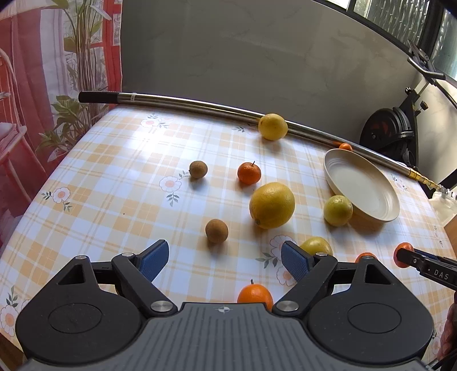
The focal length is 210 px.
Question: For a two-finger grasp, how wide is the stemmed mandarin? Use a full sentence.
Answer: The stemmed mandarin measures 3.5cm across.

Question: How far into the scene is the metal pole, counting from the camera? Use a full sentence.
Answer: The z-distance from the camera to the metal pole is 44.0cm.

Question: Set the gripper width for the brown longan: how wide is it? Use a full sentence.
Answer: The real-world width of the brown longan is close to 2.6cm.

Question: Which of the small stemmed orange and the large lemon is the camera farther from? Use a full sentence.
Answer: Of the pair the small stemmed orange and the large lemon, the one farther out is the large lemon.

